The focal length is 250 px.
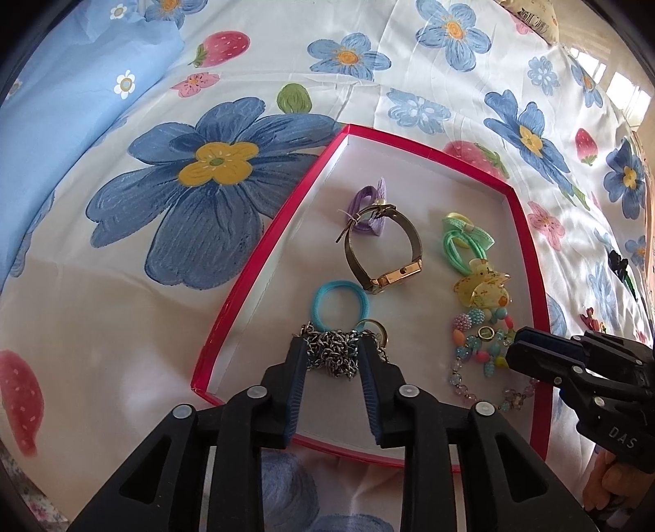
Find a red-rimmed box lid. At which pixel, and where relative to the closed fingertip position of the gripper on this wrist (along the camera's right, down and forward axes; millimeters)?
[262,250], offset (-42, -53, 18)

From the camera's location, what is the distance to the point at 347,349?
0.138 meters

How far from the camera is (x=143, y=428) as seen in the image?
88 millimetres

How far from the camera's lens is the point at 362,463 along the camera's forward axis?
3.93 inches

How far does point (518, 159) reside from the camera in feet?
1.045

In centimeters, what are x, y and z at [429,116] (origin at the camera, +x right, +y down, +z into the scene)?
(15.6, -26.2, 32.0)

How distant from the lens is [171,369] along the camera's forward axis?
0.371 feet

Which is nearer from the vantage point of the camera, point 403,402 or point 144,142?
point 403,402

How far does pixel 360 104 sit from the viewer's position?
0.989 ft

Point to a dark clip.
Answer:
[620, 262]

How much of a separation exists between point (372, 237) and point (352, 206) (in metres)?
0.034

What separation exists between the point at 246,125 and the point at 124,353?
0.266m

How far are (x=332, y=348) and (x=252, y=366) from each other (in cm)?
4.7

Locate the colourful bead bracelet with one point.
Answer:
[483,356]

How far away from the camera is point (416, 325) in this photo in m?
0.159

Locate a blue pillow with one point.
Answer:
(70,123)

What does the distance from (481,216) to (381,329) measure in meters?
0.179

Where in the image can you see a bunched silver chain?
(334, 354)

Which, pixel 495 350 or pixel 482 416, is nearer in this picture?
pixel 482 416

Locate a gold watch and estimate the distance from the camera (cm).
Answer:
[389, 254], 18.7 cm

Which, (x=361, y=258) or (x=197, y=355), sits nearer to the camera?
(x=197, y=355)

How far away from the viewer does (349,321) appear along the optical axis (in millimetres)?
154

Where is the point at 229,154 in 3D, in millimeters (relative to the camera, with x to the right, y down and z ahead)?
(-105, -129, 220)
